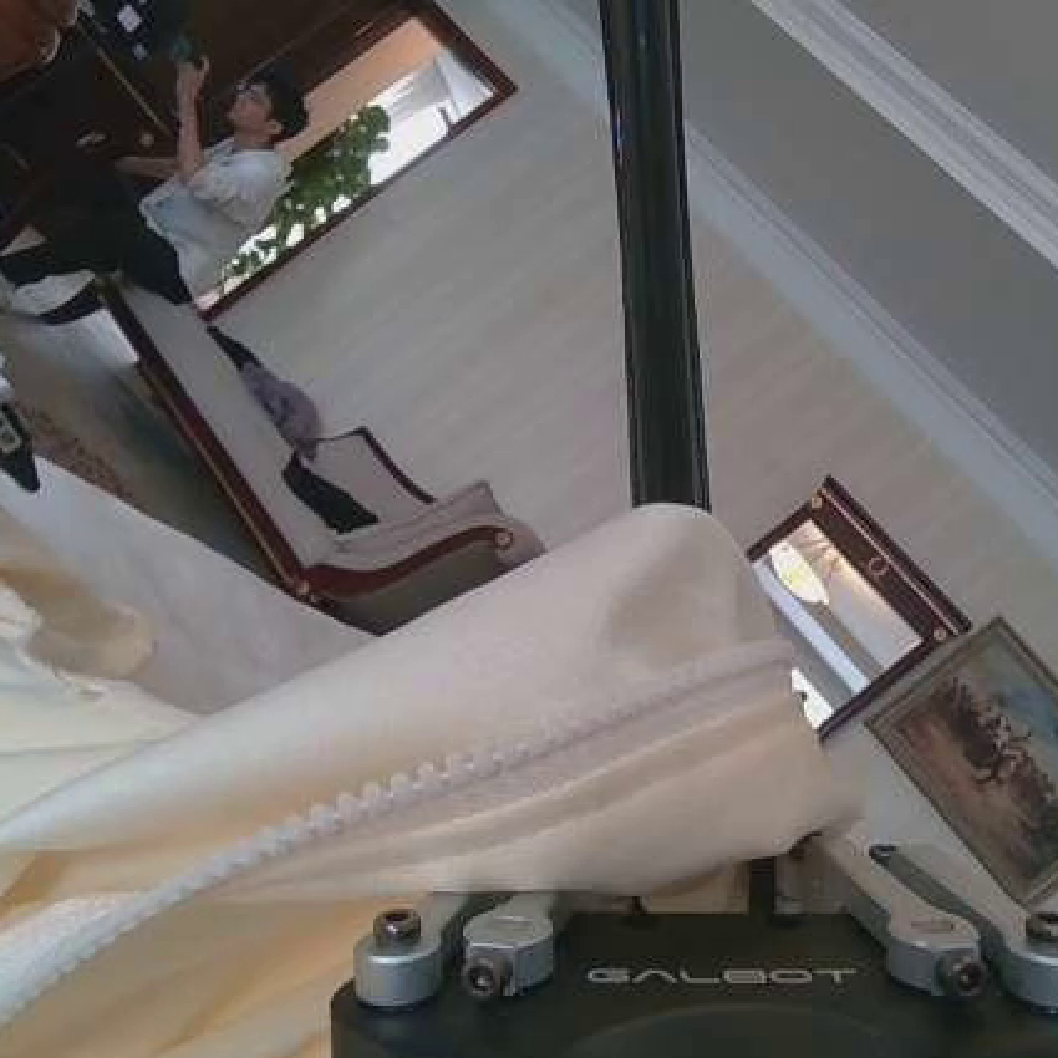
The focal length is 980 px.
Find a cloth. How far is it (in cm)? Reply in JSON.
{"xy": [207, 212], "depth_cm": 343.5}
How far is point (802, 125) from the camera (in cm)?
334.3
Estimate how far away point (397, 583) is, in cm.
303.2
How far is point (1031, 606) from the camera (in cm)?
345.5
